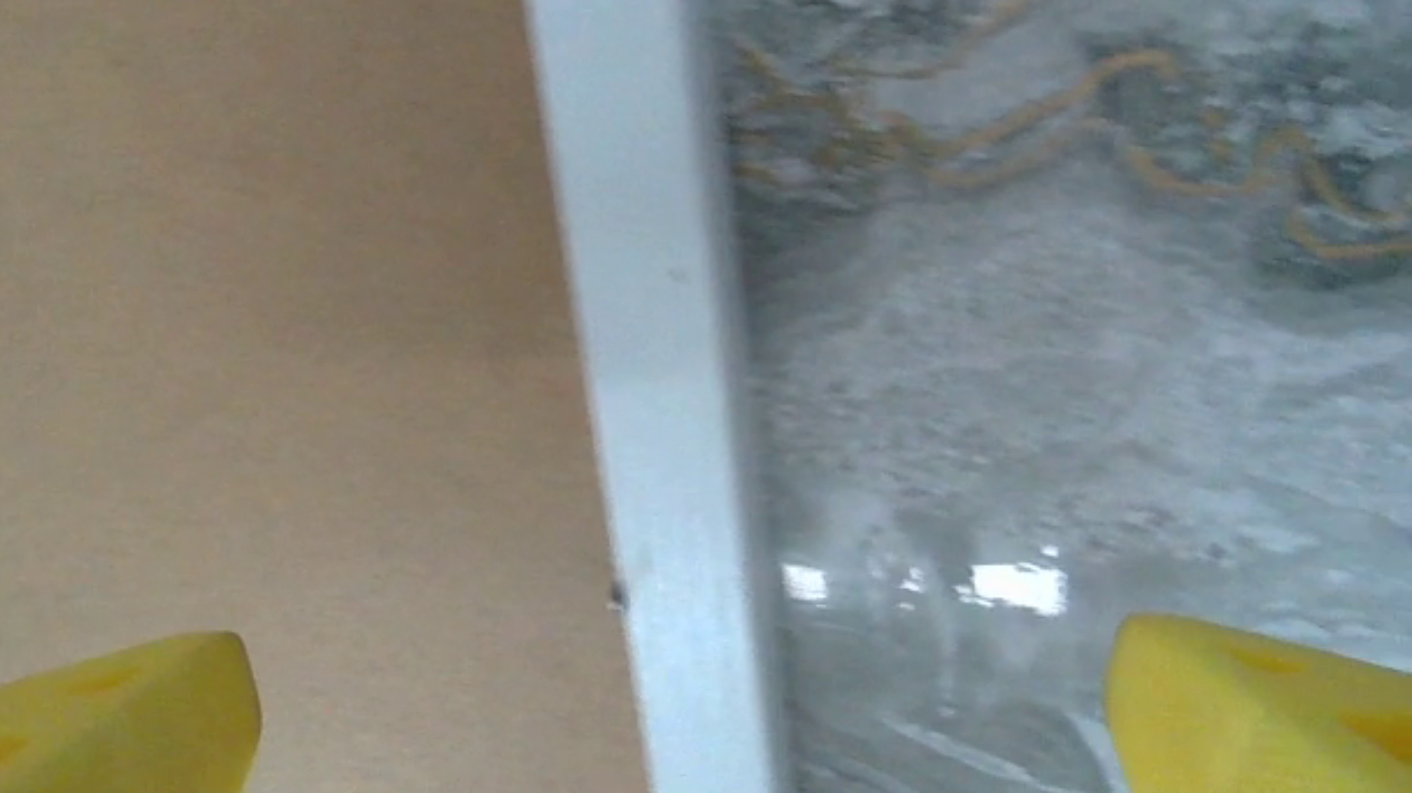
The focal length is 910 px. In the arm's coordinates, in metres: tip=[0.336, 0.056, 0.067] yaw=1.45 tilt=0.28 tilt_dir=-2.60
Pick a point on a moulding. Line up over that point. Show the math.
Moulding: pixel (633, 347)
Where the gripper would land: (722, 519)
Offset right in the image ≈ -0.012 m
Offset up in the image ≈ 0.025 m
Image right, in the arm's axes = (cos(yaw), sin(yaw)) = (cos(1.45), sin(1.45)) = (0.121, 0.993)
Image up, in the arm's axes = (-sin(yaw), cos(yaw)) = (-0.993, 0.121)
Move = offset right * image right + offset up * image up = -0.012 * (0.121, 0.993) + 0.025 * (-0.993, 0.121) = (-0.026, -0.009) m
New position = tip + move = (0.336, 0.056) + (-0.026, -0.009) = (0.310, 0.047) m
Length of the move = sqrt((-0.026)^2 + (-0.009)^2) = 0.028 m
Lined up before the move (within 0.02 m)? 0.028 >= 0.02, so no
